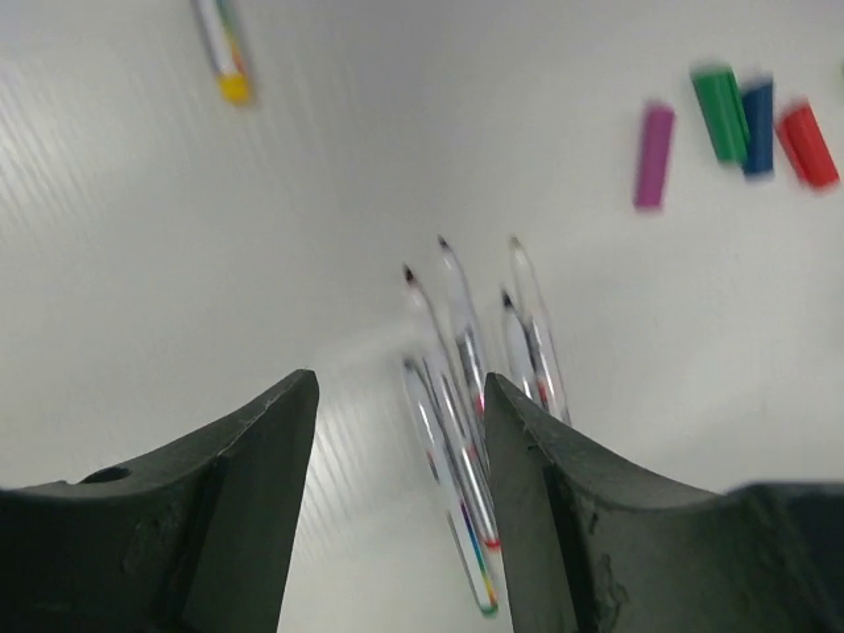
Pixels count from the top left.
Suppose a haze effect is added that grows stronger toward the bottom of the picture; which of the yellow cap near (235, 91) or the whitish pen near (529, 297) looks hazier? the whitish pen
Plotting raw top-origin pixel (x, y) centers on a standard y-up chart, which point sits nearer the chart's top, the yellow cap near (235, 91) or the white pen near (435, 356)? the white pen
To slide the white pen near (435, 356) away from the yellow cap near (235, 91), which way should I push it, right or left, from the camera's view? right
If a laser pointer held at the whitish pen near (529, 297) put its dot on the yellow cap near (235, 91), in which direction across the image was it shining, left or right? left
